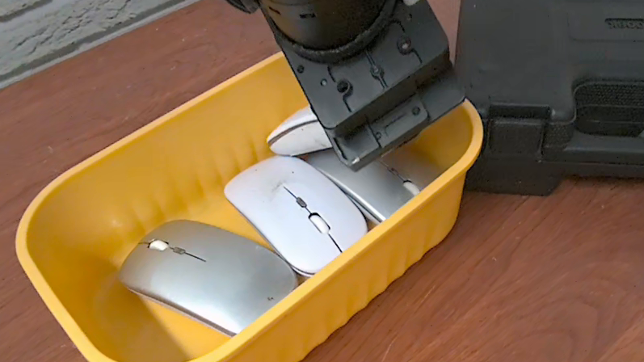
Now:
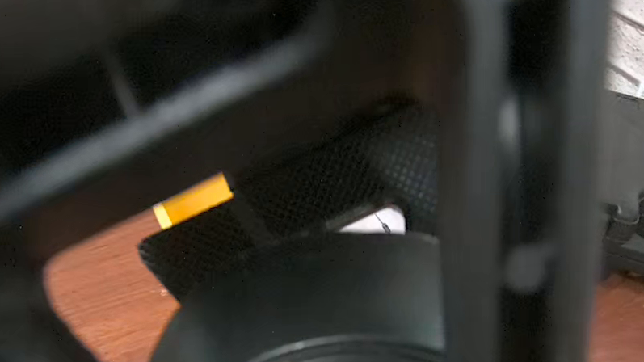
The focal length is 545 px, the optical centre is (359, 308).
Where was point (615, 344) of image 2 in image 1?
[577, 261]
